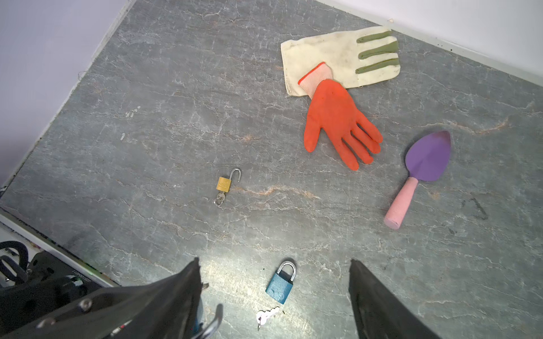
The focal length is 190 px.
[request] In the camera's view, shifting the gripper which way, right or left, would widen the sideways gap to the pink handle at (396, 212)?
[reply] left
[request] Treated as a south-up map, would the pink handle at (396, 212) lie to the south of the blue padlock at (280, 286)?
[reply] yes
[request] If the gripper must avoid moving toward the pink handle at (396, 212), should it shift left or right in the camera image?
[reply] left
